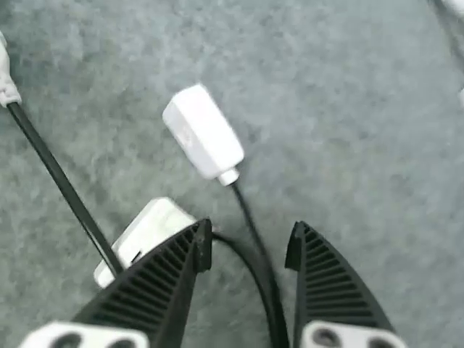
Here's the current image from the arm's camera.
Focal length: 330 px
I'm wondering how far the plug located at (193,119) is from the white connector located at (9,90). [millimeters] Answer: 93 millimeters
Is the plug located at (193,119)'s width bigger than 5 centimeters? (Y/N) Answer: N
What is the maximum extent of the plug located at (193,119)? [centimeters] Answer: 5.7 centimeters
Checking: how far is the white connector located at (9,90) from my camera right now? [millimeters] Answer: 164 millimeters
